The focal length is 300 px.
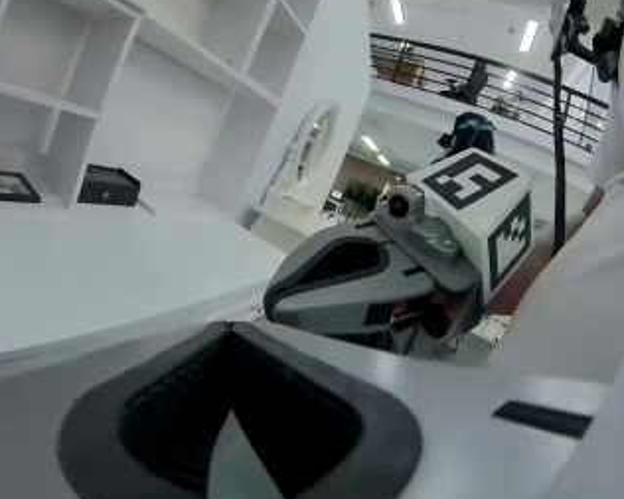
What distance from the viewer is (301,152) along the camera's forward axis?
1683 millimetres

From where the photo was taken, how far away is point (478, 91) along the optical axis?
3.778 m

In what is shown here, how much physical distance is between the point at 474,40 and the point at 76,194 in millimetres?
5168

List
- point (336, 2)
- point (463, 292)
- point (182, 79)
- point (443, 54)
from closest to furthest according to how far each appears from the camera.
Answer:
point (463, 292)
point (182, 79)
point (336, 2)
point (443, 54)

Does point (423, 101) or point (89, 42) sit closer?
point (89, 42)

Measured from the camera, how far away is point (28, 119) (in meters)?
0.475

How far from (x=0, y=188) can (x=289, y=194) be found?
1.512 metres

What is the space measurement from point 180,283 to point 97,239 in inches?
7.86

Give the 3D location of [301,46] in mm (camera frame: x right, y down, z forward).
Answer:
(-7, -757, 962)

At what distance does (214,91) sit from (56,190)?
2.332 ft

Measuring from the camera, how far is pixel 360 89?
2.203 meters

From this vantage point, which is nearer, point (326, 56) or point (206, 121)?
point (206, 121)

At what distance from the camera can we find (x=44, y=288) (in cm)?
32.9

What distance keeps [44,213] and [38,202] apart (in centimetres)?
4.8

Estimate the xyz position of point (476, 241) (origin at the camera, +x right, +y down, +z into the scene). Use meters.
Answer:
(0.107, -0.002, 0.194)

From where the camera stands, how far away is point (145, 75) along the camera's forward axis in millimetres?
707

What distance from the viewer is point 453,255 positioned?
20.8cm

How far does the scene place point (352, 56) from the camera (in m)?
1.840

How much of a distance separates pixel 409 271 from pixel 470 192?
76 mm

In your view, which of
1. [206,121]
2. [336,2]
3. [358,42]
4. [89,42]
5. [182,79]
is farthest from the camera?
[358,42]

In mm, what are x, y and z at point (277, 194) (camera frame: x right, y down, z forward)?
(-191, -312, 1679)

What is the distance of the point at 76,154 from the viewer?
50.2cm

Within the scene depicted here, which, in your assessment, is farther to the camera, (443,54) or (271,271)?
(443,54)
